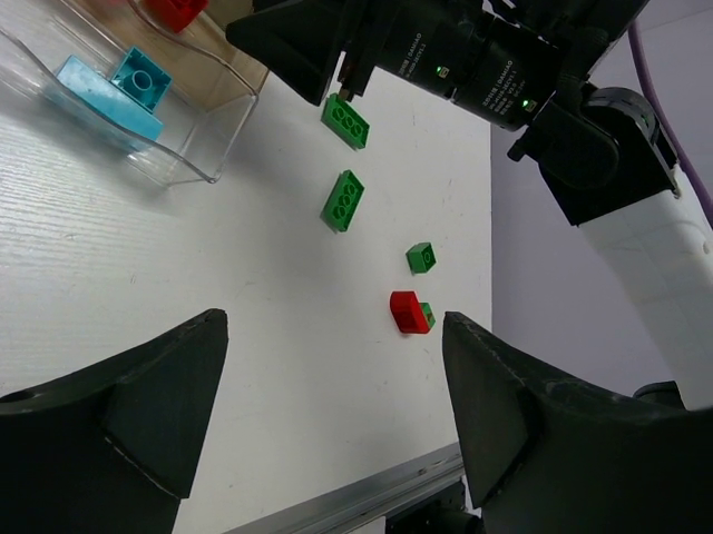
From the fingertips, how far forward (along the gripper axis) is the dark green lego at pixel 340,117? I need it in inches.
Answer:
That'd be 14.1 inches.
